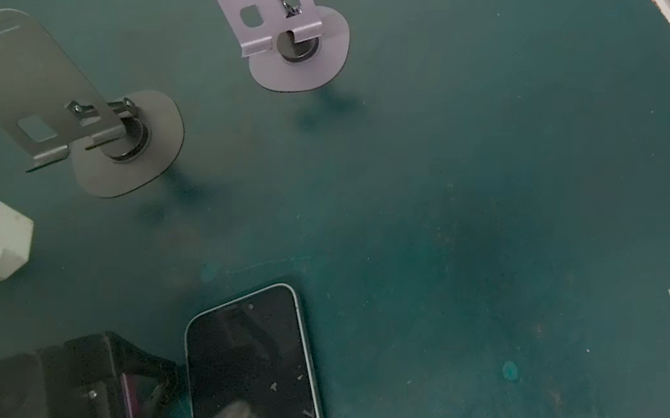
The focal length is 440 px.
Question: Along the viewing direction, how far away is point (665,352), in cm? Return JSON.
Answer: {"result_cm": 22.1}

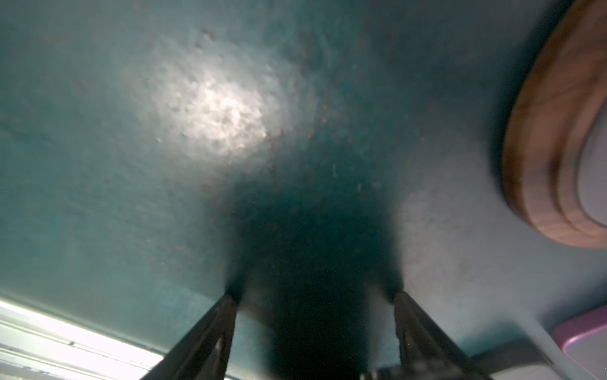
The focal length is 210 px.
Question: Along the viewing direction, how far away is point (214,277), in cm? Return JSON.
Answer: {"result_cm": 8.9}

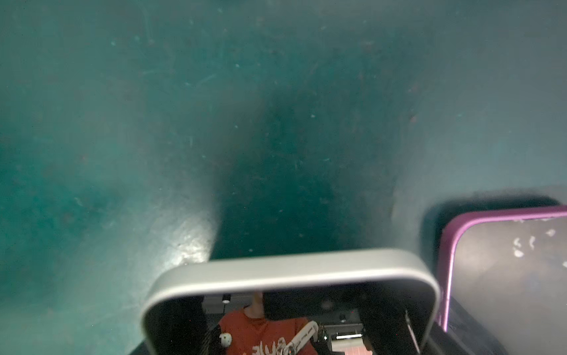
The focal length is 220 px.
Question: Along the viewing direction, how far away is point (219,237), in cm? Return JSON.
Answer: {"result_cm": 9.7}

